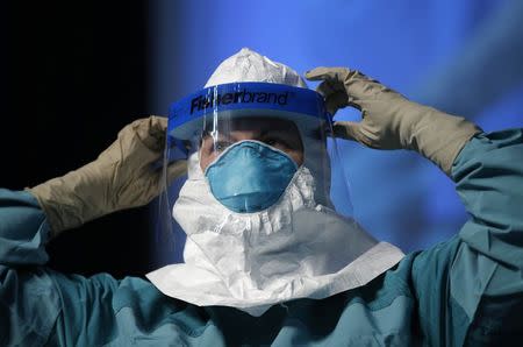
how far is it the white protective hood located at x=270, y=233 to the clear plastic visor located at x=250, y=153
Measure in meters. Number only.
0.12
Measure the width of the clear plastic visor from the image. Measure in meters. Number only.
0.24
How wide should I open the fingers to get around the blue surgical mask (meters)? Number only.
0.12
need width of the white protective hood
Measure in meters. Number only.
0.32
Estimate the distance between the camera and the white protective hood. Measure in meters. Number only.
1.37
